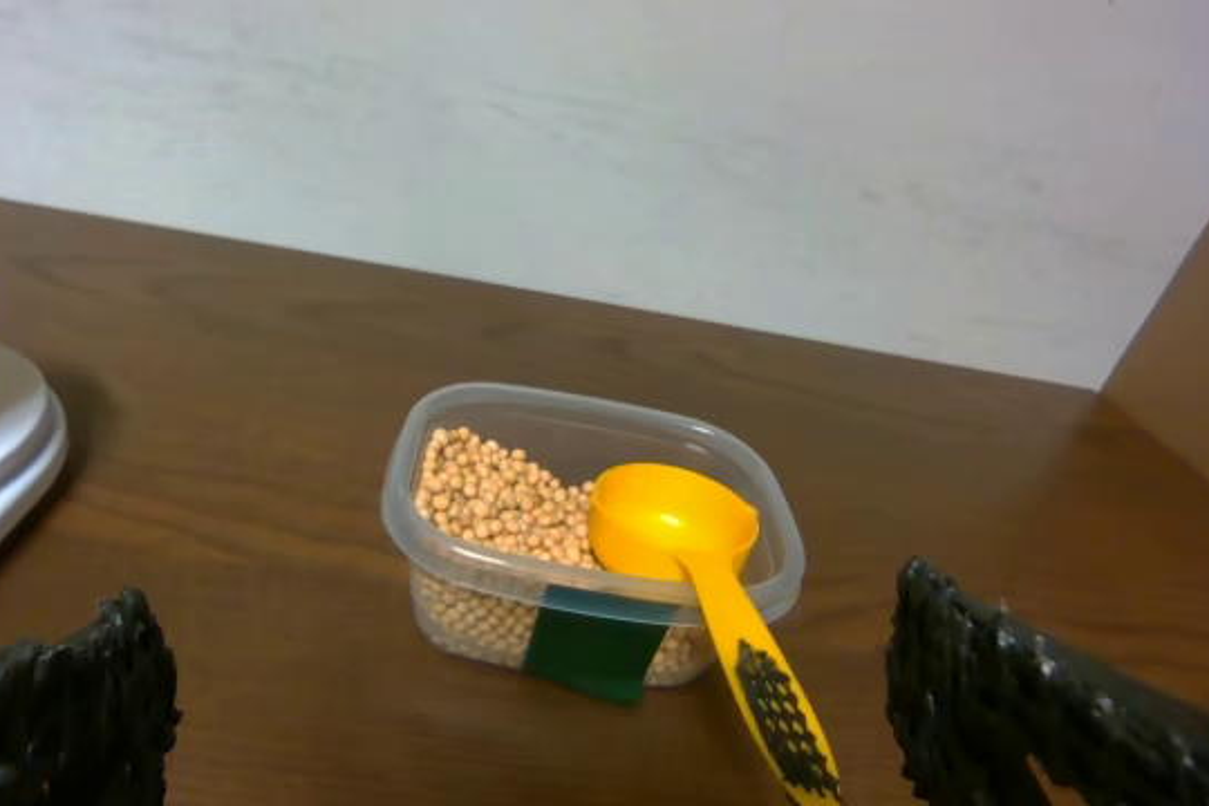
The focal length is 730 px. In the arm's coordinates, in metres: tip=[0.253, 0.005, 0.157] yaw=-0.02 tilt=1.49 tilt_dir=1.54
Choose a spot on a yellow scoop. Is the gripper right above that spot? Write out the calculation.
Yellow scoop: at (675, 525)
Where the gripper would land: below the image
Offset right in the image: about 0.084 m
Offset up in the image: about 0.167 m
Image right, in the arm's axes = (cos(yaw), sin(yaw)) = (cos(-0.02), sin(-0.02)) = (1.000, -0.020)
Image up, in the arm's axes = (-sin(yaw), cos(yaw)) = (0.020, 1.000)
Move = offset right * image right + offset up * image up = 0.084 * (1.000, -0.020) + 0.167 * (0.020, 1.000) = (0.087, 0.165) m
Target = tip + move = (0.253, 0.005) + (0.087, 0.165) = (0.340, 0.170) m
Distance to move = sqrt(0.087^2 + 0.165^2) = 0.187 m
Lined up (within 0.02 m)? 0.187 >= 0.02, so no
